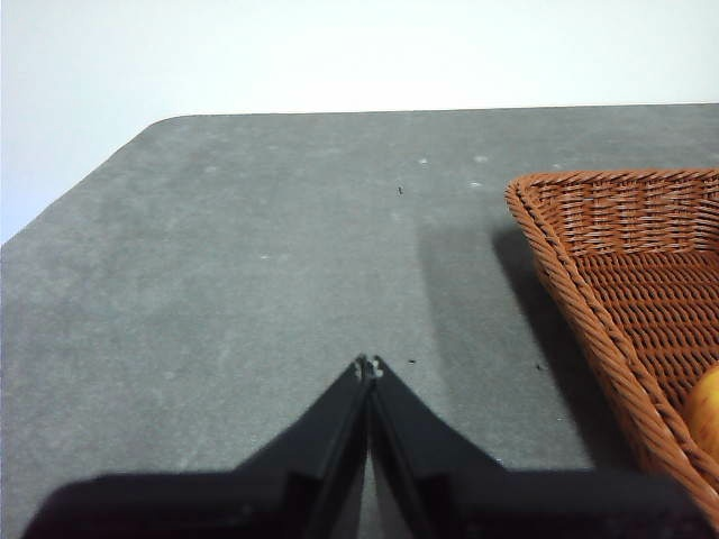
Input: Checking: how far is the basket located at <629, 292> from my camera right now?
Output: ~34.1cm.
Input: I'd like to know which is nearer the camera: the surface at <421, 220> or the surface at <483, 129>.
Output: The surface at <421, 220>.
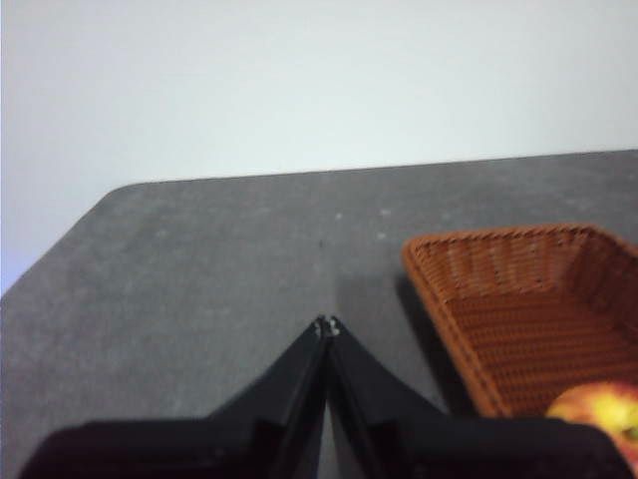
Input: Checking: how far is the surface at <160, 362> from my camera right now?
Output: ~37.8cm.
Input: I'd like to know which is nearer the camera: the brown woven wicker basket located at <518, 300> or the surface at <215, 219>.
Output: The brown woven wicker basket located at <518, 300>.
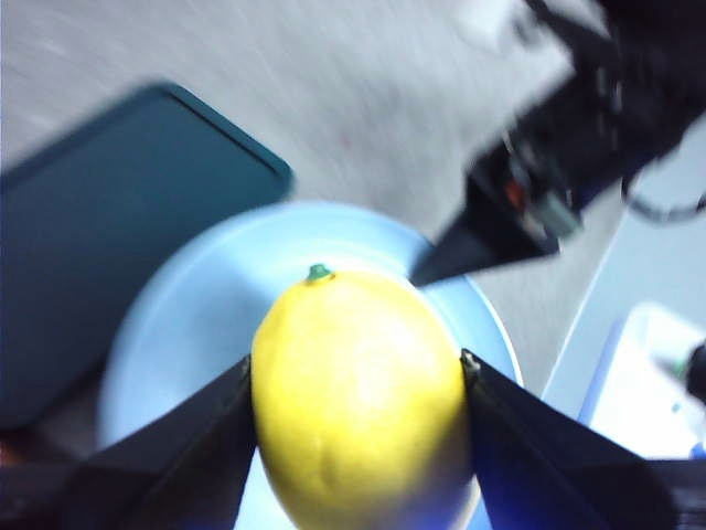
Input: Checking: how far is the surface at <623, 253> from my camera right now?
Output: ~47.2cm.
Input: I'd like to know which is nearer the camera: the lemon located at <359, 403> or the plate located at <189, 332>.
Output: The lemon.
